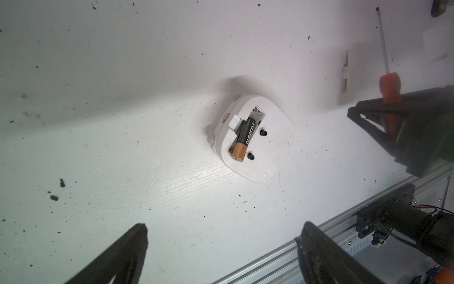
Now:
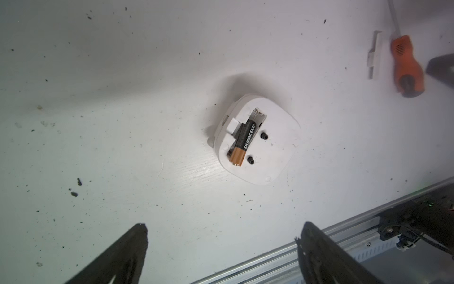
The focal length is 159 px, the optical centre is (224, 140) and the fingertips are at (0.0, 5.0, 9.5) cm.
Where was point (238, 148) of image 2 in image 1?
[240, 144]
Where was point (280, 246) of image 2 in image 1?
[272, 249]
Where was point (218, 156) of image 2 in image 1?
[219, 152]
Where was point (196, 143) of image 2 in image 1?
[195, 141]
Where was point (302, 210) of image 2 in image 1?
[292, 211]
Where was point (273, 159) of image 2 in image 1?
[270, 156]
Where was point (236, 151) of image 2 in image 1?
[238, 147]
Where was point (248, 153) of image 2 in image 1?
[248, 149]
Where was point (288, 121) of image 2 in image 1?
[283, 119]
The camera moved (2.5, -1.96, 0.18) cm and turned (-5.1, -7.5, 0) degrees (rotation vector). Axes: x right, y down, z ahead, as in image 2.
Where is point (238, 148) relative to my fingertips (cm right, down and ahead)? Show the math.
Match in image 1: (240, 144)
Lens distortion: small
Corrected for the turn = (240, 144) rotated by (5.1, 7.5, 0) degrees = (261, 130)
Parallax in x = 261 - 238 = 23 px
Pixels from centre = 261 - 224 = 37 px
Depth = (focal length * move right - pixels from centre * move ahead) / parallax = (159 * 2.5 - 37 * 0.18) / 23 = (397.5 - 6.66) / 23 = 390.84 / 23 = 17.0 cm
Right of the camera = (x - centre x) * depth / focal length = (238 - 224) * 17.0 / 159 = 1.5 cm
Down from the camera = (y - centre y) * depth / focal length = (148 - 140) * 17.0 / 159 = 0.9 cm
From the fingertips = (right, down, depth) - fingertips = (1.5, 0.9, 17.0) - (0.0, 5.0, 9.5) = (1.5, -4.1, 7.5) cm
Would closing now pinch that exact spot? no
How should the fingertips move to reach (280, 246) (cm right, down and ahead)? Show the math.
Match in image 1: (272, 249)
Lens distortion: small, but non-square pixels can throw off triangulation
Depth ≈ 29.5 cm
Right of the camera ≈ 10.5 cm
Down from the camera ≈ 18.3 cm
From the fingertips = (right, down, depth) - fingertips = (10.5, 18.3, 29.5) - (0.0, 5.0, 9.5) = (10.5, 13.3, 20.0) cm
Would closing now pinch that exact spot? no
